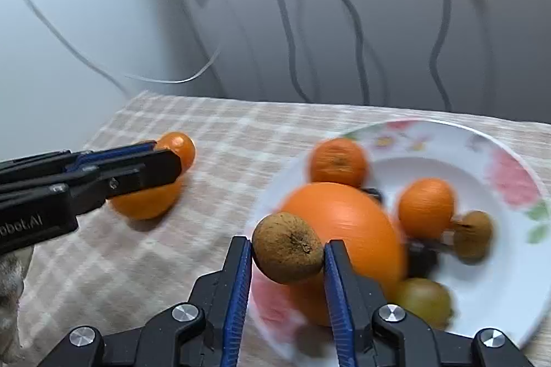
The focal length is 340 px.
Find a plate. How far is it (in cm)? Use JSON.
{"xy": [509, 167], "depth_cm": 17.4}
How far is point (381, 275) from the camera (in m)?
0.136
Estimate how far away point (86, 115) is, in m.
0.451
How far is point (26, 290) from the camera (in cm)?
25.8
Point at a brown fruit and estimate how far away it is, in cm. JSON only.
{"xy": [288, 248], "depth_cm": 11.3}
